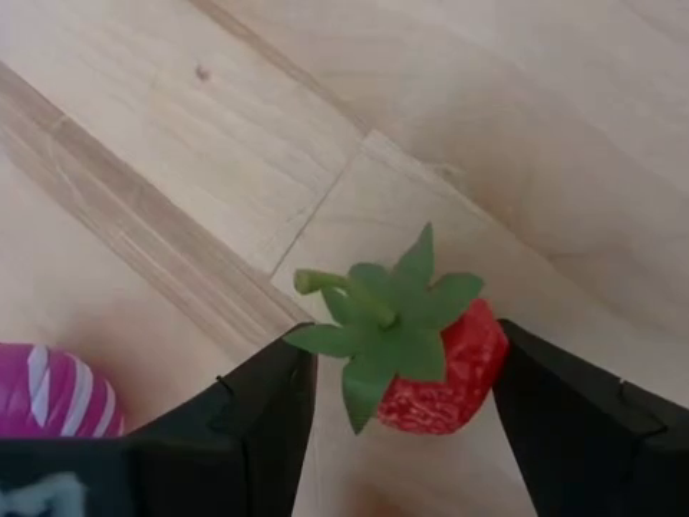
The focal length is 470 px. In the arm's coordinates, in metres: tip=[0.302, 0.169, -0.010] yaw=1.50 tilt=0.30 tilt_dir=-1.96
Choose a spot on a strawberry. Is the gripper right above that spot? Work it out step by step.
Strawberry: pixel (416, 335)
Spot straight below the gripper: (402, 340)
Offset right in the image: about 0.007 m
Offset up in the image: about 0.014 m
Image right, in the arm's axes = (cos(yaw), sin(yaw)) = (cos(1.50), sin(1.50)) = (0.071, 0.997)
Image up, in the arm's axes = (-sin(yaw), cos(yaw)) = (-0.997, 0.071)
Move = offset right * image right + offset up * image up = 0.007 * (0.071, 0.997) + 0.014 * (-0.997, 0.071) = (-0.013, 0.008) m
New position = tip + move = (0.302, 0.169) + (-0.013, 0.008) = (0.289, 0.177) m
Distance to move = sqrt((-0.013)^2 + 0.008^2) = 0.015 m
Lined up (within 0.02 m)? 0.015 < 0.02, so yes
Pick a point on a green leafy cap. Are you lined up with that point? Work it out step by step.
Green leafy cap: pixel (391, 310)
Spot straight below the gripper: (402, 340)
Offset right in the image: about 0.002 m
Offset up in the image: about 0.016 m
Image right, in the arm's axes = (cos(yaw), sin(yaw)) = (cos(1.50), sin(1.50)) = (0.071, 0.997)
Image up, in the arm's axes = (-sin(yaw), cos(yaw)) = (-0.997, 0.071)
Move = offset right * image right + offset up * image up = 0.002 * (0.071, 0.997) + 0.016 * (-0.997, 0.071) = (-0.016, 0.003) m
New position = tip + move = (0.302, 0.169) + (-0.016, 0.003) = (0.286, 0.172) m
Distance to move = sqrt((-0.016)^2 + 0.003^2) = 0.016 m
Lined up (within 0.02 m)? 0.016 < 0.02, so yes
